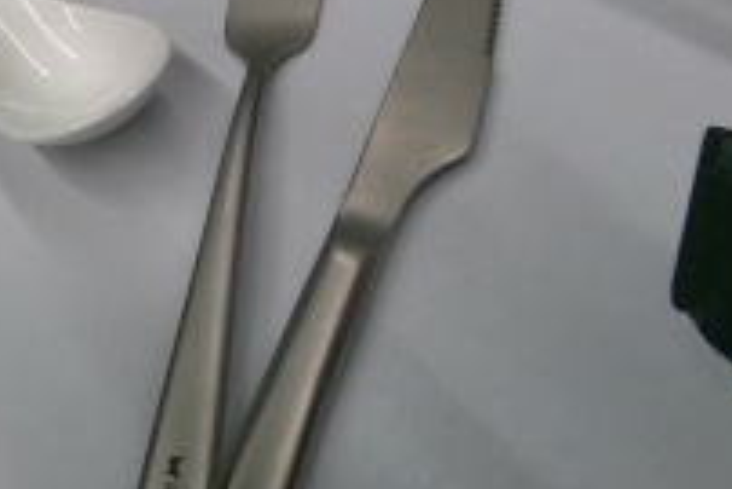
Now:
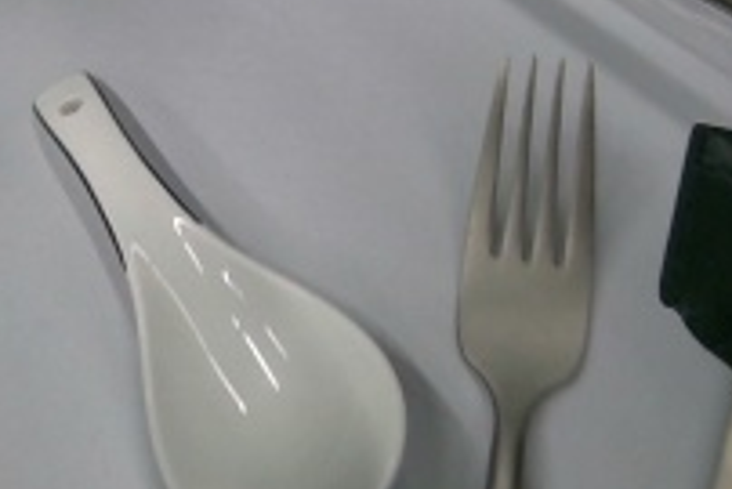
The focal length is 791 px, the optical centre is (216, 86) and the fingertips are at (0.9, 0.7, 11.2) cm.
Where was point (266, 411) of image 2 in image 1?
[65, 69]
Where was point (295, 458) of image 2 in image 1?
[88, 92]
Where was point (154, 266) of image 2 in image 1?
out of view
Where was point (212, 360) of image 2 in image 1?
[29, 57]
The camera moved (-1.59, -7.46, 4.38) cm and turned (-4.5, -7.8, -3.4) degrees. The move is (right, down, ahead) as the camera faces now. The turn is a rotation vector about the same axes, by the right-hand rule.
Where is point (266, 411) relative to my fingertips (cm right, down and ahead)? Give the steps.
Match in image 1: (65, 69)
Lens distortion: small
With the camera's turn undone = (65, 69) rotated by (4.5, 7.8, 3.4) degrees = (177, 2)
Disparity in y = 2 - 411 = -409 px
Pixels from centre = 2 - 86 = -84 px
Depth = (focal length * move down - pixels from centre * move ahead) / disparity = (791 * (-7.46) - (-84) * 4.38) / (-409) = (-5900.86 - (-367.92)) / (-409) = -5532.94 / (-409) = 13.5 cm
Right of the camera = (x - centre x) * depth / focal length = (266 - 216) * 13.5 / 791 = 0.9 cm
Down from the camera = (y - centre y) * depth / focal length = (411 - 86) * 13.5 / 791 = 5.5 cm
Offset = (right, down, depth) - fingertips = (0.9, 5.5, 13.5) - (0.9, 0.7, 11.2) = (0.0, 4.8, 2.3) cm
Between the fingers? no
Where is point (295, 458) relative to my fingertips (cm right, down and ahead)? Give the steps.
Match in image 1: (88, 92)
Lens distortion: small
With the camera's turn undone = (88, 92) rotated by (4.5, 7.8, 3.4) degrees = (198, 26)
Disparity in y = 26 - 458 = -432 px
Pixels from centre = 26 - 86 = -60 px
Depth = (focal length * move down - pixels from centre * move ahead) / disparity = (791 * (-7.46) - (-60) * 4.38) / (-432) = (-5900.86 - (-262.8)) / (-432) = -5638.06 / (-432) = 13.1 cm
Right of the camera = (x - centre x) * depth / focal length = (295 - 216) * 13.1 / 791 = 1.3 cm
Down from the camera = (y - centre y) * depth / focal length = (458 - 86) * 13.1 / 791 = 6.2 cm
Offset = (right, down, depth) - fingertips = (1.3, 6.2, 13.1) - (0.9, 0.7, 11.2) = (0.4, 5.5, 1.9) cm
Between the fingers? no
